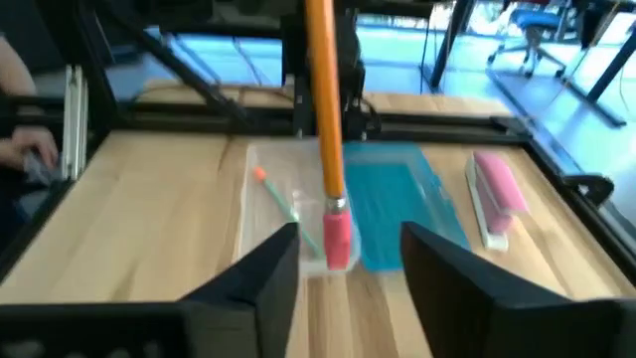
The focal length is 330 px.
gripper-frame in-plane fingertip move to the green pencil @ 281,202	left: 7 centimetres, down: 13 centimetres
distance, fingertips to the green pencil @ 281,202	35 centimetres
